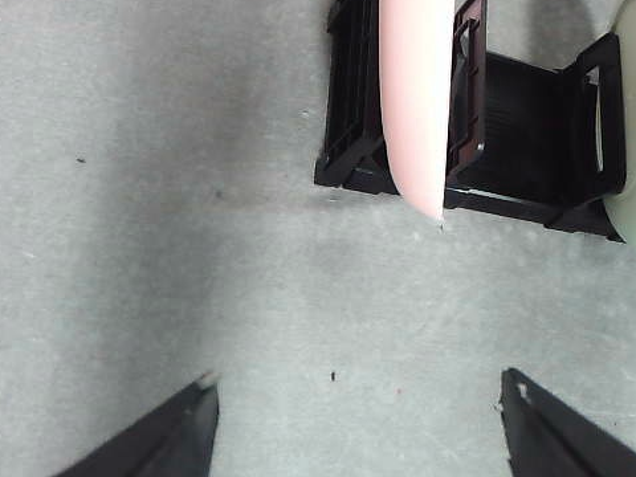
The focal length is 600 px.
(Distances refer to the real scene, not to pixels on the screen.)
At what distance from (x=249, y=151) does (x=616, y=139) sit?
222 mm

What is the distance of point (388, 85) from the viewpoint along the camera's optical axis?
24.5cm

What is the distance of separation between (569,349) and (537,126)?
0.160 meters

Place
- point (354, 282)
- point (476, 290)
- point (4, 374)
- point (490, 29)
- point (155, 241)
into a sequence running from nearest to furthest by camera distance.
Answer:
point (4, 374)
point (155, 241)
point (354, 282)
point (476, 290)
point (490, 29)

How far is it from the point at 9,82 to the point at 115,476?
1.004 feet

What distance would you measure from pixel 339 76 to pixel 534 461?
31.3cm

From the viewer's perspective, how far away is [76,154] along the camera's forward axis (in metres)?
0.337

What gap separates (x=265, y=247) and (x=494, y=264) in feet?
0.520

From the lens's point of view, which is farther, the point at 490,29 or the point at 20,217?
the point at 490,29

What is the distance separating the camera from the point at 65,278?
32.1 cm

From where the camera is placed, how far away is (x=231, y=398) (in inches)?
13.06

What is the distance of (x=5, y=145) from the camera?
32.7 centimetres

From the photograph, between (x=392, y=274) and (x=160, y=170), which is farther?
(x=392, y=274)

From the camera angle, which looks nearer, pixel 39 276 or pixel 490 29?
pixel 39 276

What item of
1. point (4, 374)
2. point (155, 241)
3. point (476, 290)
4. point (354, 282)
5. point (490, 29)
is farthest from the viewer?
point (490, 29)

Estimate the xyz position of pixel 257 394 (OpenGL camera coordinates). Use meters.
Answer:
(-0.033, -0.087, -0.336)

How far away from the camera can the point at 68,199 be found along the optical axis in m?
0.330

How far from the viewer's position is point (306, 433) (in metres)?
0.339

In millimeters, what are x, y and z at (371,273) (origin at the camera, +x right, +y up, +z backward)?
(34, -22, -374)

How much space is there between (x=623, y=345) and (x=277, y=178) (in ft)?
0.897

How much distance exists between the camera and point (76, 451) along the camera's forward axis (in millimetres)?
304

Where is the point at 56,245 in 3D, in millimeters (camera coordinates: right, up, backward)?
(-135, -4, -323)

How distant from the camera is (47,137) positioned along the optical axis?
0.334 meters
